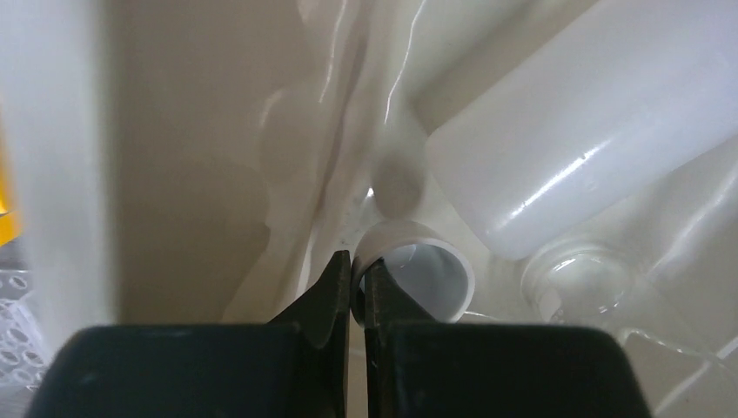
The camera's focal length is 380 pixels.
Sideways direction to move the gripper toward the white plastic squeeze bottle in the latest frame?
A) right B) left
A
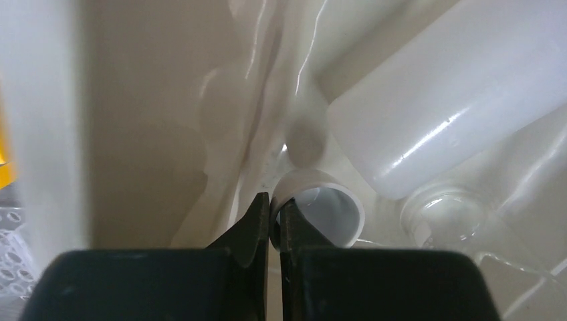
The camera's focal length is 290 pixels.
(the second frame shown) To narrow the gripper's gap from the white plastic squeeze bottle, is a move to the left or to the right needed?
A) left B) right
B
